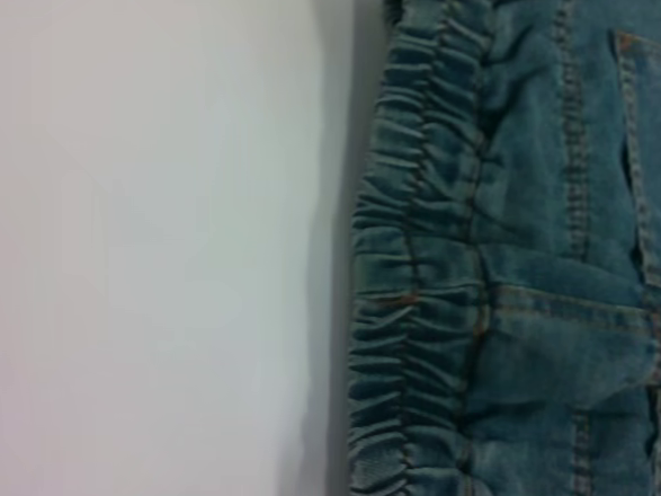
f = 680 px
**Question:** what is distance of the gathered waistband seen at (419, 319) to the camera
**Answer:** 9.3 inches

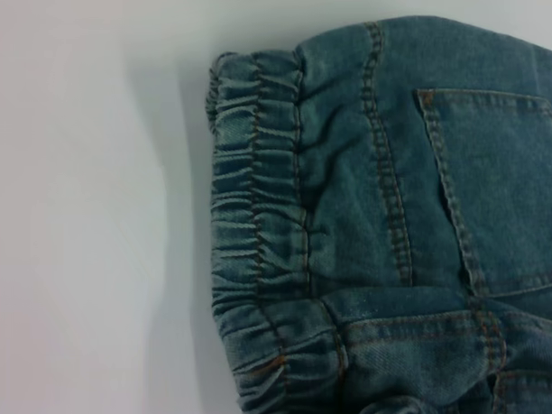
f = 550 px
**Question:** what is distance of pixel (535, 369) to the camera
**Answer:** 10.5 inches

